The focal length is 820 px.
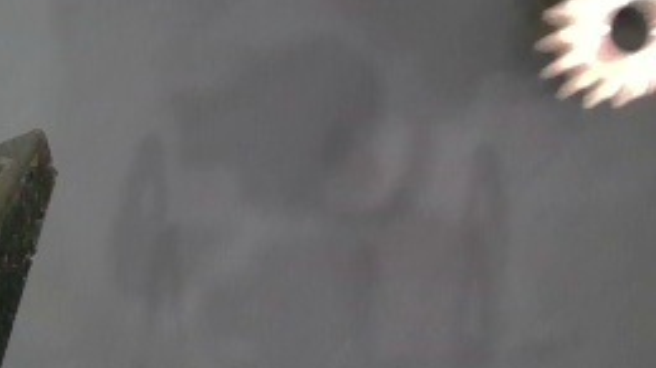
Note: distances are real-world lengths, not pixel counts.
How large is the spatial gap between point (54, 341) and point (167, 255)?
0.057m

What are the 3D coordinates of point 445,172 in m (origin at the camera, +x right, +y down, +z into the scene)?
(0.037, -0.004, 0.260)

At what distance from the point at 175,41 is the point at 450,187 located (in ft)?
0.321

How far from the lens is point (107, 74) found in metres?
0.233

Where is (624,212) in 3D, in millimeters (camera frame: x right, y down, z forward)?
(97, 10, 274)

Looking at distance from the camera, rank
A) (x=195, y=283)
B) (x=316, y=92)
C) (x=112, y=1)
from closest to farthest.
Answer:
(x=112, y=1) → (x=316, y=92) → (x=195, y=283)

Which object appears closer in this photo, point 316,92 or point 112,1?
point 112,1

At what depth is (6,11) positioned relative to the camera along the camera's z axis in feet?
0.722

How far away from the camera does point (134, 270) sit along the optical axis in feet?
0.893

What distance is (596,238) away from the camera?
0.914 feet

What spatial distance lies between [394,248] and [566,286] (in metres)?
0.064

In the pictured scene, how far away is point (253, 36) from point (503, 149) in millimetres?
86

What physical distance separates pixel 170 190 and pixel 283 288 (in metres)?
0.054

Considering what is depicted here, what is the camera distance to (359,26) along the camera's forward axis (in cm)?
23.1

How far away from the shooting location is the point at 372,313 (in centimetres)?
29.0

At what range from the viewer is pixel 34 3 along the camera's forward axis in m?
0.220

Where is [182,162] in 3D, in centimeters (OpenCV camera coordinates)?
(-4.5, -0.7, 25.1)

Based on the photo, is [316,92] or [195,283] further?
[195,283]

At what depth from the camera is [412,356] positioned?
0.993 ft

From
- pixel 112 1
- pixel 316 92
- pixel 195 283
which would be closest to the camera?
pixel 112 1

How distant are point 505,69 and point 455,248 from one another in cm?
6.6

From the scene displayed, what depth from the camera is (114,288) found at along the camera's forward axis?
276mm
